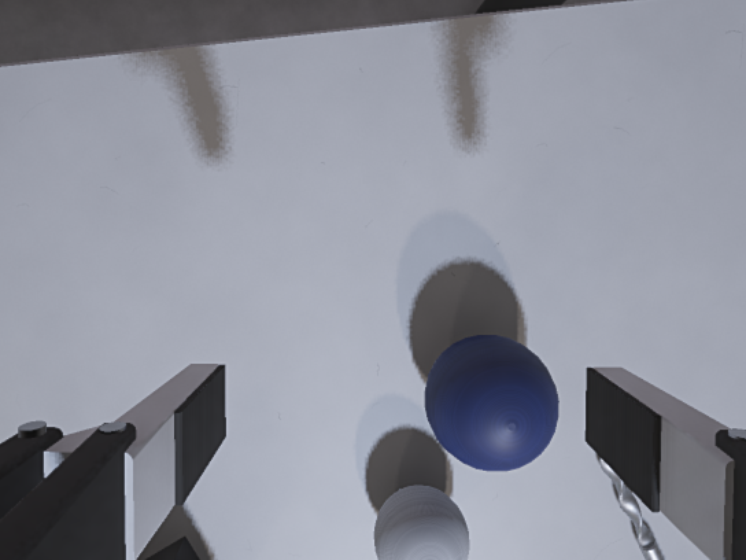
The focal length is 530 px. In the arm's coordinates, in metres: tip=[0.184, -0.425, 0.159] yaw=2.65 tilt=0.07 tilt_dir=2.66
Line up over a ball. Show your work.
Ball: at (491, 402)
Where the gripper would land: (373, 322)
Offset right in the image ≈ 0.042 m
Offset up in the image ≈ -0.021 m
Image right, in the arm's axes = (cos(yaw), sin(yaw)) = (cos(2.65), sin(2.65)) = (-0.882, 0.472)
Image up, in the arm's axes = (-sin(yaw), cos(yaw)) = (-0.472, -0.882)
Move = offset right * image right + offset up * image up = 0.042 * (-0.882, 0.472) + (-0.021) * (-0.472, -0.882) = (-0.027, 0.038) m
Target = tip + move = (0.184, -0.425) + (-0.027, 0.038) = (0.157, -0.387) m
Length of the move = sqrt((-0.027)^2 + 0.038^2) = 0.047 m
Already lined up (within 0.02 m)? 0.047 >= 0.02, so no
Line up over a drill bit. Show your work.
Drill bit: at (635, 515)
Where the gripper would land: (373, 322)
Offset right in the image ≈ 0.129 m
Offset up in the image ≈ -0.094 m
Image right, in the arm's axes = (cos(yaw), sin(yaw)) = (cos(2.65), sin(2.65)) = (-0.882, 0.472)
Image up, in the arm's axes = (-sin(yaw), cos(yaw)) = (-0.472, -0.882)
Move = offset right * image right + offset up * image up = 0.129 * (-0.882, 0.472) + (-0.094) * (-0.472, -0.882) = (-0.069, 0.144) m
Target = tip + move = (0.184, -0.425) + (-0.069, 0.144) = (0.115, -0.281) m
Length of the move = sqrt((-0.069)^2 + 0.144^2) = 0.160 m
Already lined up (within 0.02 m)? 0.160 >= 0.02, so no
